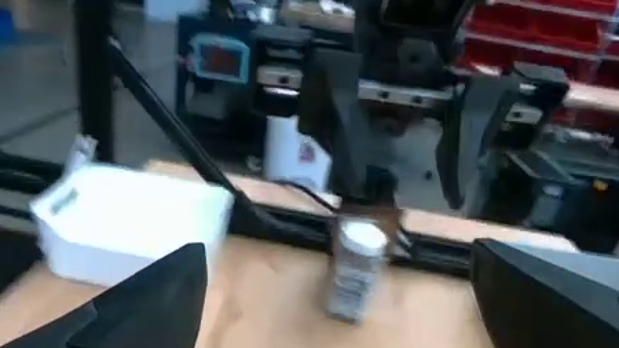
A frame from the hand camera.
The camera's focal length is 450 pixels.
Check whether the distance from the camera to the spot at [197, 231] is below 32 cm.
(A) No
(B) Yes
-> A
Depth estimate for the spot at [248, 19], please.
(A) 240 cm
(B) 1073 cm
(C) 507 cm
-> A
Tell me how far it is between the spot at [248, 19] and the spot at [516, 347].
(A) 158 cm
(B) 250 cm
(C) 394 cm
(D) 621 cm
-> B
So is the spot at [334, 273] further from the camera than 32 cm, would you say?
(A) No
(B) Yes
-> B
Which of the spot at [172, 332] and the spot at [385, 40] is the camera farther from?
(A) the spot at [172, 332]
(B) the spot at [385, 40]
-> B
What's the z-distance of the spot at [8, 6] from the camera?
(A) 810 cm
(B) 186 cm
(C) 388 cm
-> C
